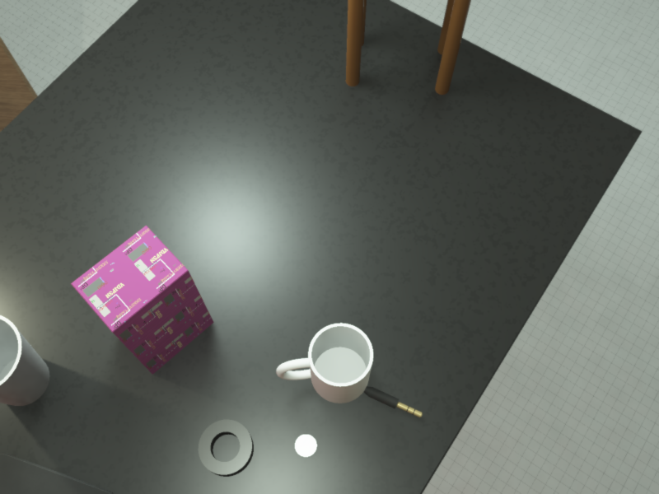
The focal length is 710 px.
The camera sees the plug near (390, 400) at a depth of 79 cm.
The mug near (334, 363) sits 82 cm from the camera.
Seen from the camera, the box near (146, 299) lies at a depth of 68 cm.
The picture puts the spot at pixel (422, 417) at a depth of 79 cm.
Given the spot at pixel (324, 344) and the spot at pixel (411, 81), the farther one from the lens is the spot at pixel (411, 81).
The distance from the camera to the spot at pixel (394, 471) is 77 cm.
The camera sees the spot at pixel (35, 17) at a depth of 211 cm.
